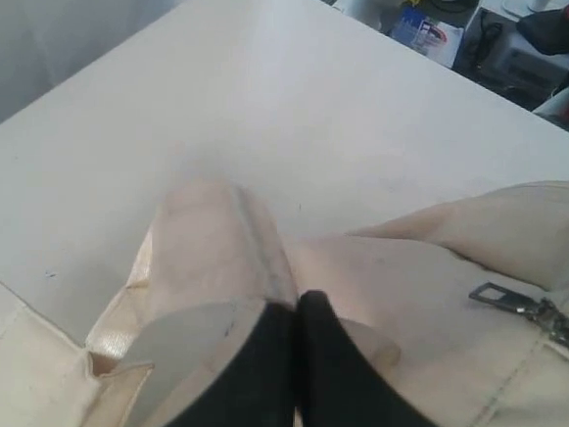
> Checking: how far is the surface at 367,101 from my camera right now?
20.4 inches
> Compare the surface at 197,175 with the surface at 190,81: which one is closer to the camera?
The surface at 197,175
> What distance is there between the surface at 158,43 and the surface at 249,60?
4.0 inches
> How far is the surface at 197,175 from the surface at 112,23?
9.4 inches
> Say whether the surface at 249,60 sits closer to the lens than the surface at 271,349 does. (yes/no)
No
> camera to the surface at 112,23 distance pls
21.1 inches
